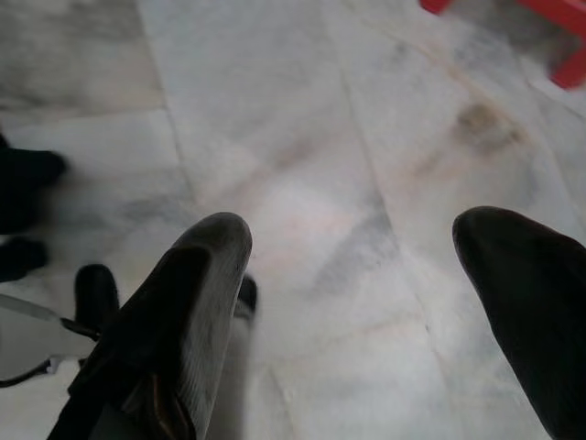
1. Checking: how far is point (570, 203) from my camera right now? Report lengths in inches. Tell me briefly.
Relative to the camera, point (570, 203) sits at a depth of 25.4 inches.
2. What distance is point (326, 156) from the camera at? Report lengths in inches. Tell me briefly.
The camera sees point (326, 156) at a depth of 25.8 inches.
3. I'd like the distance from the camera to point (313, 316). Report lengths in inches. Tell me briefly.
In camera coordinates, point (313, 316) has a depth of 25.0 inches.
